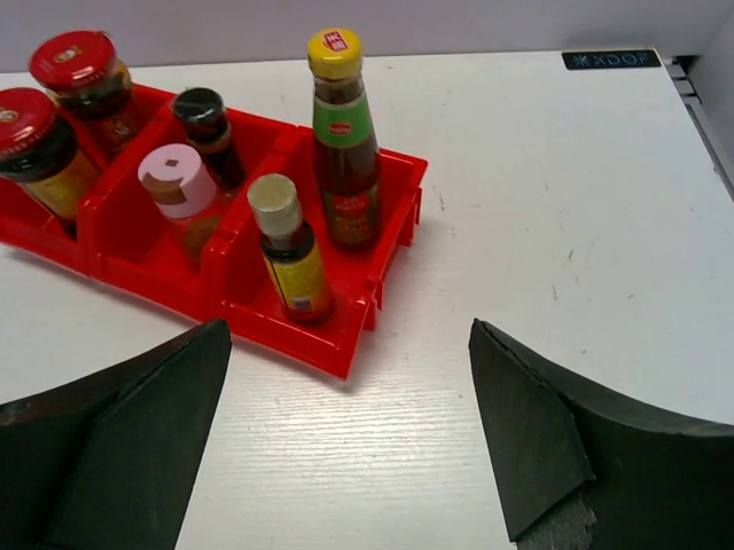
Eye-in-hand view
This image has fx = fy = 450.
the red tray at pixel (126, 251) separation from fingertips (millimeters): 320
